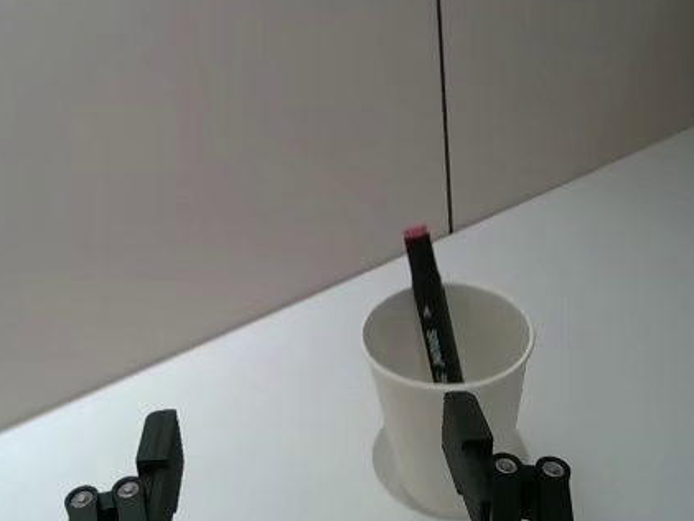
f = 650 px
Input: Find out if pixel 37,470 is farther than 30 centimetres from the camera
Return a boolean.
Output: True
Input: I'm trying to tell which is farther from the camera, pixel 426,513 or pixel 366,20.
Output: Pixel 366,20
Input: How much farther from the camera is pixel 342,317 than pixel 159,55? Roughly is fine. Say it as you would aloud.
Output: Twelve centimetres
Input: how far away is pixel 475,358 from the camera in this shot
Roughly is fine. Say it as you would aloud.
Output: Thirty-seven centimetres
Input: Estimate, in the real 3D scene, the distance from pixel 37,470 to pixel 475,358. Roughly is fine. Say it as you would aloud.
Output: Twenty-nine centimetres
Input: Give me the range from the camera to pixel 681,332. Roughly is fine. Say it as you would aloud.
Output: Fifty centimetres
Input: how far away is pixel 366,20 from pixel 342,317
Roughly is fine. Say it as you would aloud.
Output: Twenty-four centimetres
